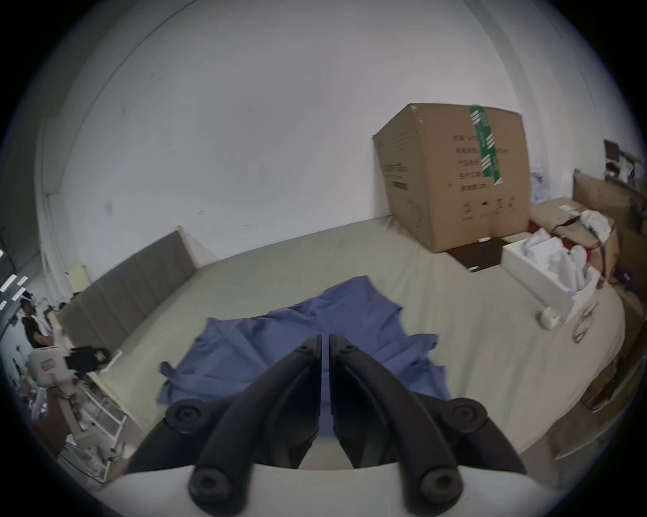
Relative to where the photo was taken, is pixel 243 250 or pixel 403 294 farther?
pixel 243 250

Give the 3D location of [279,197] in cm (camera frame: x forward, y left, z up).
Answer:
(113.5, 27.2, 38.4)

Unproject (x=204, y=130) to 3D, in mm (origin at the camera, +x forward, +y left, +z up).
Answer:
(933, 803, 867)

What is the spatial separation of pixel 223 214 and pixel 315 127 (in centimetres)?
83.5

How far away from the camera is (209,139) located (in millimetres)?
965

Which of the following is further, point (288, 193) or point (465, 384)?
point (288, 193)

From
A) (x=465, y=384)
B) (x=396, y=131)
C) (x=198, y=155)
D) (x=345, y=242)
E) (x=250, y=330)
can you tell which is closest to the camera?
(x=465, y=384)

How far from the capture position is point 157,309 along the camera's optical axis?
33.45 inches

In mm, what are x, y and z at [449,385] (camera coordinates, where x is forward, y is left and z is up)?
(221, -203, -205)

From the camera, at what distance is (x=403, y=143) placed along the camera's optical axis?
57.7cm

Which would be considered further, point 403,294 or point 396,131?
point 396,131

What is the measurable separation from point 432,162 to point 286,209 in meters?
0.895

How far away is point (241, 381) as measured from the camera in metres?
0.331

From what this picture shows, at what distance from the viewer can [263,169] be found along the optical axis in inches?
41.75

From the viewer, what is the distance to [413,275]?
0.516 metres

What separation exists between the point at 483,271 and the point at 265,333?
24.41 inches

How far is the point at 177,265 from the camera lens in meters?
1.129

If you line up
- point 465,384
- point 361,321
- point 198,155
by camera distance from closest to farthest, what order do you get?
point 465,384 < point 361,321 < point 198,155

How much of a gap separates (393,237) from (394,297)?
0.411m

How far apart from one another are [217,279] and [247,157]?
0.761 m

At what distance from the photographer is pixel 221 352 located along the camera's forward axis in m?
0.427

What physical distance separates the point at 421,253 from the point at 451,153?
35.5 centimetres

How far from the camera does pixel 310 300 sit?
19.46 inches
